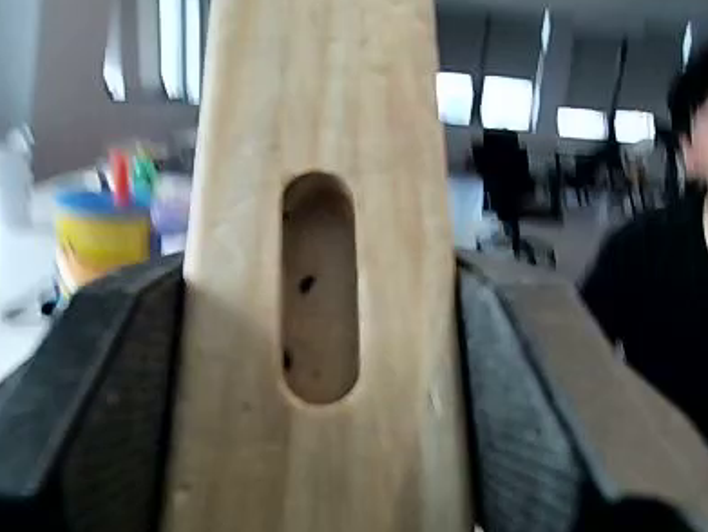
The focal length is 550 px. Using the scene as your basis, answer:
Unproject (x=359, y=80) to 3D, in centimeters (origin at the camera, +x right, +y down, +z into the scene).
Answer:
(0.1, -2.9, 8.5)

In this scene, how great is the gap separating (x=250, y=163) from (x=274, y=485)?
45 millimetres

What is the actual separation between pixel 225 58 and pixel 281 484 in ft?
0.209

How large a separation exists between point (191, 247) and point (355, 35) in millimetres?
43

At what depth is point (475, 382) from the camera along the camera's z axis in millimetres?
73

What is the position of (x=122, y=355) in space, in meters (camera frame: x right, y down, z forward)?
(-0.025, 0.010, 0.058)

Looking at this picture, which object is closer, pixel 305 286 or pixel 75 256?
pixel 305 286

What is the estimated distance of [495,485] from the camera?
6.7cm

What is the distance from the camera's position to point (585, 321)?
6.4cm

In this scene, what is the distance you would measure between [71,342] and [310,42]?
0.058m

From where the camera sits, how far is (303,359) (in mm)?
78

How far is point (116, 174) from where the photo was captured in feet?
1.536

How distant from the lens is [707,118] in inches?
32.16

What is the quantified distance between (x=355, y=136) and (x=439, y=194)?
0.015m

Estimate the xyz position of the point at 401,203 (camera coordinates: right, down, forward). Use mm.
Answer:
(7, -9, 81)

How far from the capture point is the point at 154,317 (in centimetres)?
6.7

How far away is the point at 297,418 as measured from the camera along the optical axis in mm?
72

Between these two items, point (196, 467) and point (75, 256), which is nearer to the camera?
point (196, 467)

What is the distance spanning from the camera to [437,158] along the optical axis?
3.29 inches

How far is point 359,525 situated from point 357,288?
3.1cm

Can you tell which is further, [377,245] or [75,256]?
[75,256]
